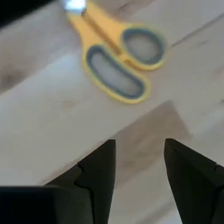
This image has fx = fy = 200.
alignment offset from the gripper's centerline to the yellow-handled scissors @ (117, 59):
1.6 cm left, 3.9 cm up.
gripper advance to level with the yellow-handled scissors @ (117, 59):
10.2 cm.
